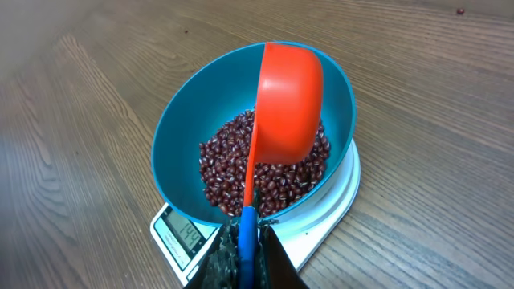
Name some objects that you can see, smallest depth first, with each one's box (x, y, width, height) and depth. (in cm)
white digital kitchen scale: [150, 140, 211, 146], 26.4 cm
blue bowl: [151, 42, 206, 184], 26.8 cm

